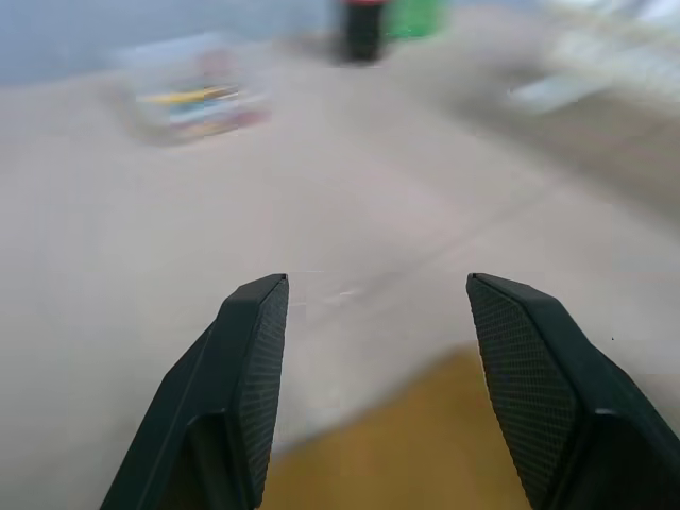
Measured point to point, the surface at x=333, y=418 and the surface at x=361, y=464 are 2 cm apart.
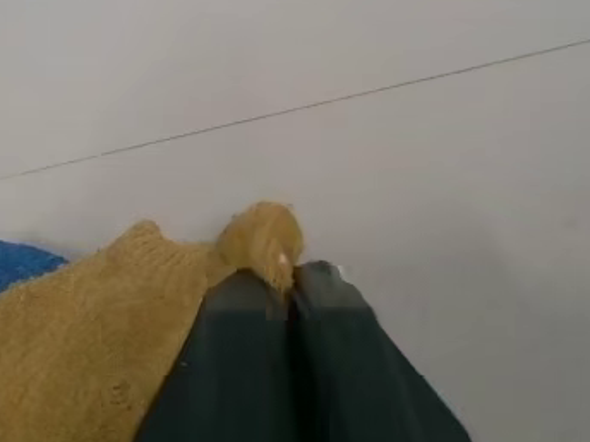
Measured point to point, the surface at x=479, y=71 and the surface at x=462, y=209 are 6 cm apart.
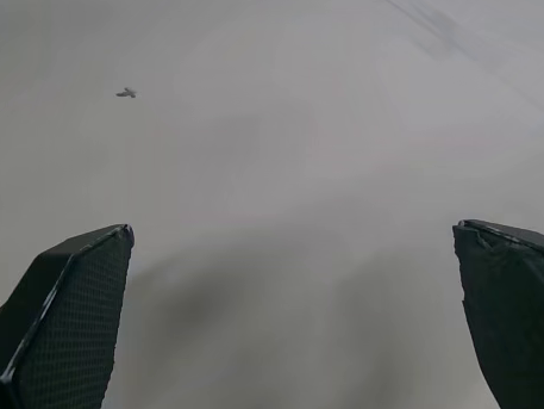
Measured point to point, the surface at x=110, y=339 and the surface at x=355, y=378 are 8 cm apart.
